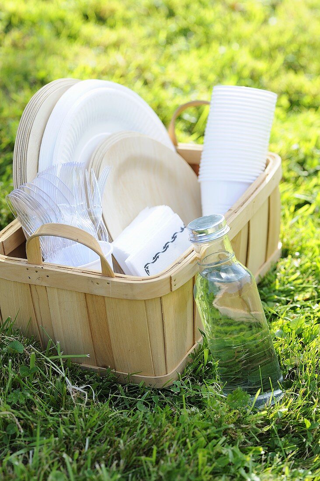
the oval wooden plate at x=146, y=182 distance from lens (meters) ... 1.14
lens-to-round white plate at x=74, y=99 distance (meters) ... 1.03
sensor-to-white plastic cup at x=82, y=256 distance (meters) ... 0.97
the white paper napkin at x=139, y=232 distance from viewpoint (meters) ... 1.02
estimated 3D distance, the glass bottle at x=232, y=314 to the round white plate at x=74, y=99 (meters) ... 0.35
point x=109, y=327 camera range (meters) ... 0.91
the glass bottle at x=232, y=314 z-depth (meters) ... 0.90
